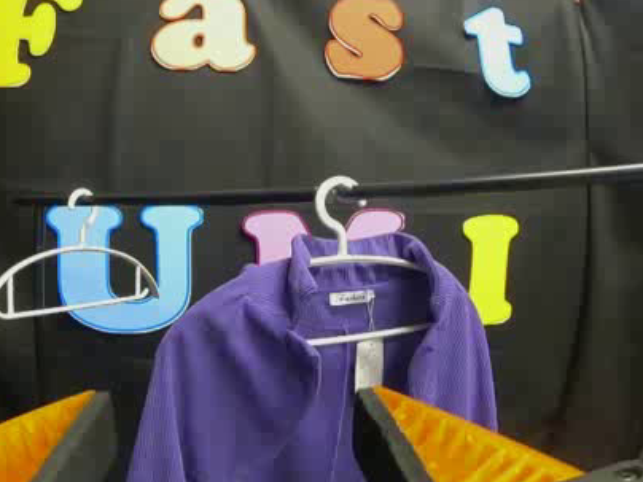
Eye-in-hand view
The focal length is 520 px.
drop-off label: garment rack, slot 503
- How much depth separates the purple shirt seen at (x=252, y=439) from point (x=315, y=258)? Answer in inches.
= 3.5
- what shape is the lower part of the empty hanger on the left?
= It's roughly a half circle, with a curved top and a straight bar across the bottom.
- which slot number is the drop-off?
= slot 503
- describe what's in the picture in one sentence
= A garment on a white hanger and an empty white hanger hang from a rail in front of a black cloth with colourful letters on it, with the gripper's orange-padded jaws at the bottom.
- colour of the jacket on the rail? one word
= Purple
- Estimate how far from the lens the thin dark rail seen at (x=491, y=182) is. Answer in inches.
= 20.8
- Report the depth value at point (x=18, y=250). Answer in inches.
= 38.5
